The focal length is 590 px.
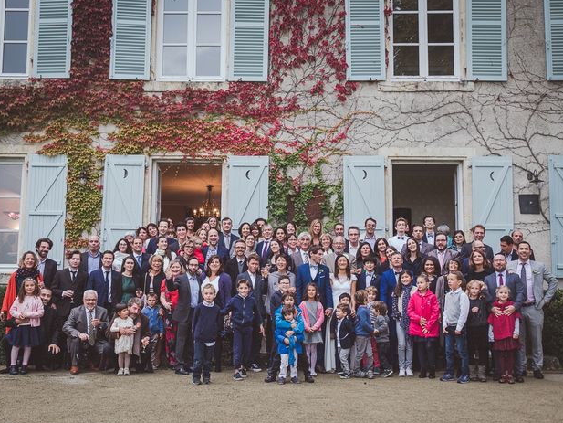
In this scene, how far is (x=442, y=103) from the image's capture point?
9942mm

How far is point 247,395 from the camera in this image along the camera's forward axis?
234 inches

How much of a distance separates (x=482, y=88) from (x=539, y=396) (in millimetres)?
5588

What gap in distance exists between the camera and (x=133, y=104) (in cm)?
995

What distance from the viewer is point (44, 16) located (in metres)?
10.1

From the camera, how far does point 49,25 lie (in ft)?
33.1

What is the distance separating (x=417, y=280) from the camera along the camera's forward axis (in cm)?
735

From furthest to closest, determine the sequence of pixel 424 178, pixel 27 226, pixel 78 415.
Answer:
pixel 424 178
pixel 27 226
pixel 78 415

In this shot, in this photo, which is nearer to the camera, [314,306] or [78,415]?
[78,415]

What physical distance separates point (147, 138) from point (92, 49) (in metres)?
1.81

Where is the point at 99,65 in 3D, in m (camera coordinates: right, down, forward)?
(-3.07, -2.47, 10.04)

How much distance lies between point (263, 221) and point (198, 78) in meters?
2.95

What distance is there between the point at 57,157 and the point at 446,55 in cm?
682

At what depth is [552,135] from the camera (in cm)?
986

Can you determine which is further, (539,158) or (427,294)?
(539,158)

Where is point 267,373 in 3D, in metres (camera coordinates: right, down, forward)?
(-0.16, 1.91, 6.99)

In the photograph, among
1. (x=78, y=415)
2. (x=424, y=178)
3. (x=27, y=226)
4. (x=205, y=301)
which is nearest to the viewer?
(x=78, y=415)

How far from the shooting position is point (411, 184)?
49.9 ft

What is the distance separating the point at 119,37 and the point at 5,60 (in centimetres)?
201

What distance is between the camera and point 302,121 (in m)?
10.00

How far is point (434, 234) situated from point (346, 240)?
1303mm

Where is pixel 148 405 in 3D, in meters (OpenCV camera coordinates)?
(-1.23, 1.79, 5.48)

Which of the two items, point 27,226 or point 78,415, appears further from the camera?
point 27,226
